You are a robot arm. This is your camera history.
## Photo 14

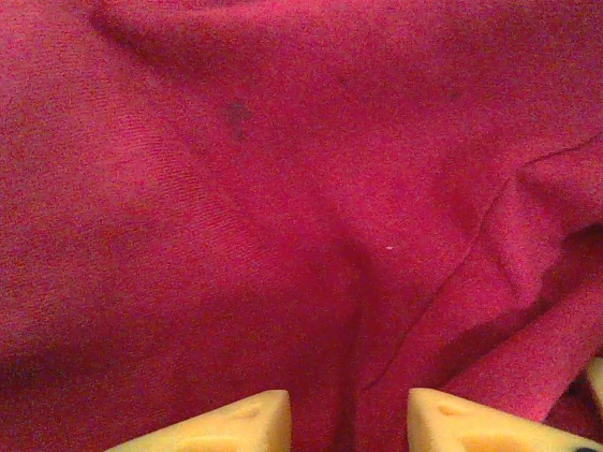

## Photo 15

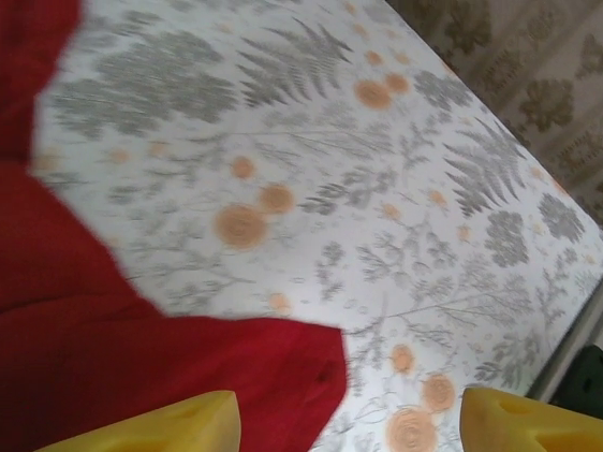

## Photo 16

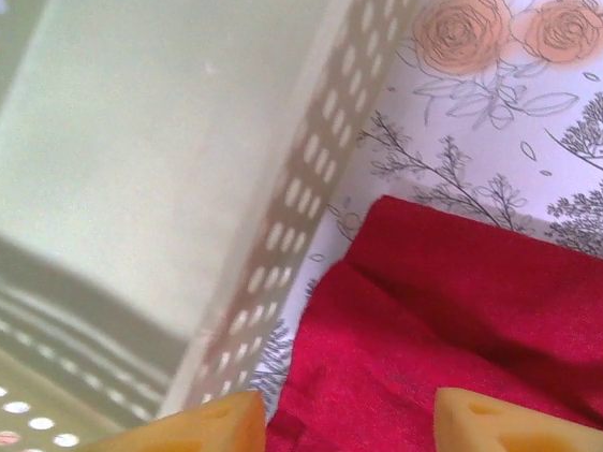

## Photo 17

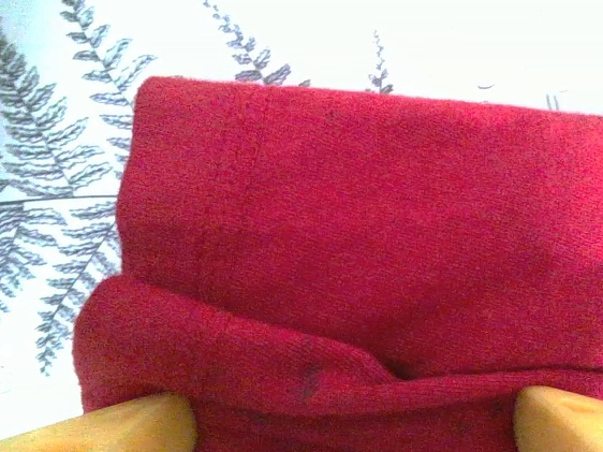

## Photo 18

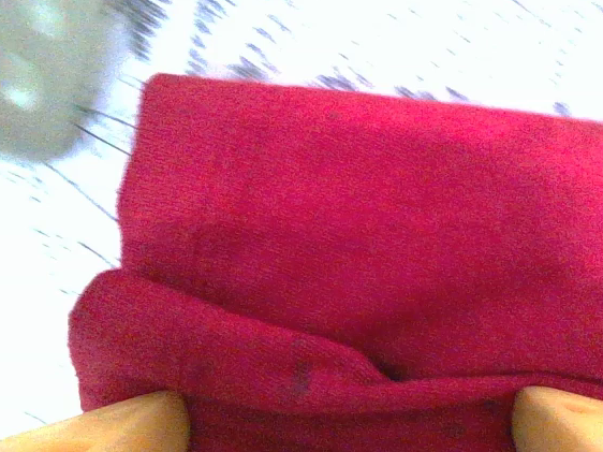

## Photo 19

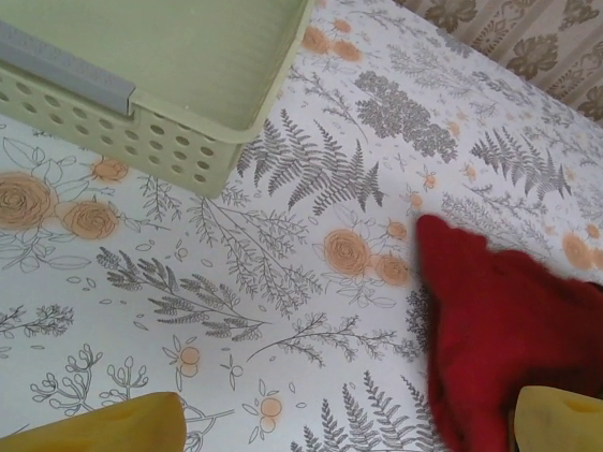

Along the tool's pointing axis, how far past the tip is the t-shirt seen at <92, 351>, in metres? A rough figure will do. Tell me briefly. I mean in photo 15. Around 0.12 m to go.
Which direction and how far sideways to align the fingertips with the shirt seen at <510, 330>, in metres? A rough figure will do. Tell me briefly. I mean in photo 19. Something like 0.12 m to the right.
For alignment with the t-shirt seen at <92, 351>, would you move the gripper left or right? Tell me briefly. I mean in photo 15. Looks like left.
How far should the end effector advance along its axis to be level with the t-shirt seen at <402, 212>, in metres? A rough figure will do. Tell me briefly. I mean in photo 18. 0.02 m ahead.
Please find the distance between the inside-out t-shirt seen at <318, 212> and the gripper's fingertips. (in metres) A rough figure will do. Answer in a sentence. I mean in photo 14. The gap is 0.05 m.
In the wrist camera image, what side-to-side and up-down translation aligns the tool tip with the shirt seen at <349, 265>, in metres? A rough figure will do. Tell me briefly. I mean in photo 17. 0.00 m to the left and 0.03 m up, roughly.
